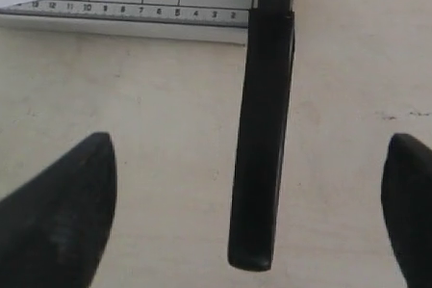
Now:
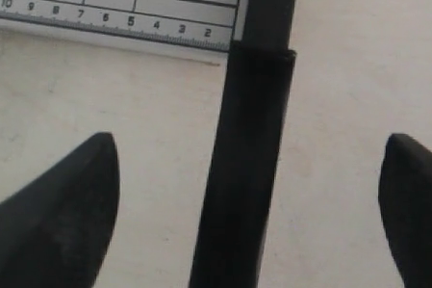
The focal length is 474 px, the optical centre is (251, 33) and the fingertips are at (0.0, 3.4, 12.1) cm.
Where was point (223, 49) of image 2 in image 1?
[245, 26]
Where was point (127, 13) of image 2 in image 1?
[174, 6]
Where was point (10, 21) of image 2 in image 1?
[90, 21]
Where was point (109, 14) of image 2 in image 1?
[161, 9]
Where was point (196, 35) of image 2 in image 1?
[225, 17]
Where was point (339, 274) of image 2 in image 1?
[349, 195]
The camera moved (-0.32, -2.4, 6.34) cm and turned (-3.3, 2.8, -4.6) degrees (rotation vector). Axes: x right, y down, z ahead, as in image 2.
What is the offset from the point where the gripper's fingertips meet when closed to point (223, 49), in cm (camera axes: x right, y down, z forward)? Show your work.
Same point in image 1: (245, 26)
Lens distortion: small
Corrected for the turn = (245, 26) rotated by (3.3, -2.8, 4.6) degrees = (223, -3)
Shift in y = -3 − 49 = -52 px
Pixels from centre = -3 − 33 = -36 px
Depth = (focal length × move down − pixels from centre × move ahead) ÷ shift = (474 × (-2.4) − (-36) × 6.34) ÷ (-52) = (-1137.6 − (-228.24)) ÷ (-52) = -909.36 ÷ (-52) = 17.5 cm
Right of the camera = (x − centre x) × depth ÷ focal length = (223 − 251) × 17.5 ÷ 474 = -1.0 cm
Down from the camera = (y − centre y) × depth ÷ focal length = (49 − 33) × 17.5 ÷ 474 = 0.6 cm
From the fingertips = (right, down, depth) − fingertips = (-1.0, 0.6, 17.5) − (0.0, 3.4, 12.1) = (-1.0, -2.8, 5.4) cm
If I closed now, would that point be between the fingertips? no
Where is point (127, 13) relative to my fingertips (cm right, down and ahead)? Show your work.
Same point in image 1: (174, 6)
Lens distortion: small
Corrected for the turn = (174, 6) rotated by (3.3, -2.8, 4.6) degrees = (153, -29)
Shift in y = -29 − 13 = -42 px
Pixels from centre = -29 − 33 = -62 px
Depth = (focal length × move down − pixels from centre × move ahead) ÷ shift = (474 × (-2.4) − (-62) × 6.34) ÷ (-42) = (-1137.6 − (-393.08)) ÷ (-42) = -744.52 ÷ (-42) = 17.7 cm
Right of the camera = (x − centre x) × depth ÷ focal length = (127 − 251) × 17.7 ÷ 474 = -4.6 cm
Down from the camera = (y − centre y) × depth ÷ focal length = (13 − 33) × 17.7 ÷ 474 = -0.7 cm
From the fingertips = (right, down, depth) − fingertips = (-4.6, -0.7, 17.7) − (0.0, 3.4, 12.1) = (-4.6, -4.1, 5.6) cm
If I closed now, would that point be between the fingertips? no
